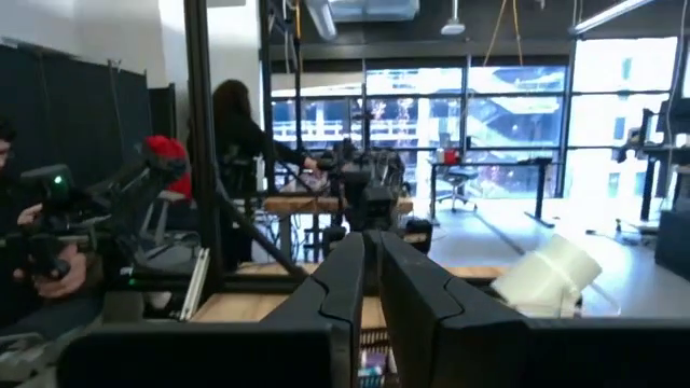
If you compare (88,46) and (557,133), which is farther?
(557,133)

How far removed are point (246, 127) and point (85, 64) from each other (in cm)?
181.2

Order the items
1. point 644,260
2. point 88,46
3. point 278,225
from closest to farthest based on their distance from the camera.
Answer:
point 278,225
point 644,260
point 88,46

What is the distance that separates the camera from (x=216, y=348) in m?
0.034

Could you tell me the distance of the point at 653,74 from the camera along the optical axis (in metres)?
3.988

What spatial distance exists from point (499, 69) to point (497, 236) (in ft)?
6.924

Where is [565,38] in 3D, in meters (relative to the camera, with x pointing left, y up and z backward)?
(-2.617, 1.801, -4.085)

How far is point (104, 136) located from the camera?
9.677 feet

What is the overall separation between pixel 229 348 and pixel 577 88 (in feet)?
16.690

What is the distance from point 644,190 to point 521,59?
6.323 feet

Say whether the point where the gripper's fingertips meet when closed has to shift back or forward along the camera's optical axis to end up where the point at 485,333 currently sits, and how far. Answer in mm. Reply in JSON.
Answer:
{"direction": "back", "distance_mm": 61}

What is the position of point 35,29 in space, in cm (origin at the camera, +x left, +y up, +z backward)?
(245.4, 128.8, -277.2)

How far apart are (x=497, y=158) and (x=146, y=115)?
156.77 inches

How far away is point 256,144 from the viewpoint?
1987mm

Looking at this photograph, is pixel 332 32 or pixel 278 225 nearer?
pixel 278 225

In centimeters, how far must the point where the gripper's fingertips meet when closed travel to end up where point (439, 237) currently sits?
343.7

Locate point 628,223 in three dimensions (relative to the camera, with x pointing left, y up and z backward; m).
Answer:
(-2.736, -0.310, -3.332)

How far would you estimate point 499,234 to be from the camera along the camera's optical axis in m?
3.483

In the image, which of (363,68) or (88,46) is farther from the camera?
(363,68)

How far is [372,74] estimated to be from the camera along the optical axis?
4404mm

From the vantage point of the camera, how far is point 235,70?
3.859 meters

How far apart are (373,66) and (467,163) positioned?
65.58 inches

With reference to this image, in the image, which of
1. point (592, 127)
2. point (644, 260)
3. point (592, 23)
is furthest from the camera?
point (592, 127)

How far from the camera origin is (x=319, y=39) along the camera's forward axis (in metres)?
4.431

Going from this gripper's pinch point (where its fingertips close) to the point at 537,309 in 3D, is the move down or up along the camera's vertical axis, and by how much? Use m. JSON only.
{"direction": "down", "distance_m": 0.170}

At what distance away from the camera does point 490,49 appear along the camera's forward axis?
4.178m

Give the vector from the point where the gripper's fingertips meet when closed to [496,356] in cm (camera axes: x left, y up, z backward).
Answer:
(-0.9, -0.2, 6.5)
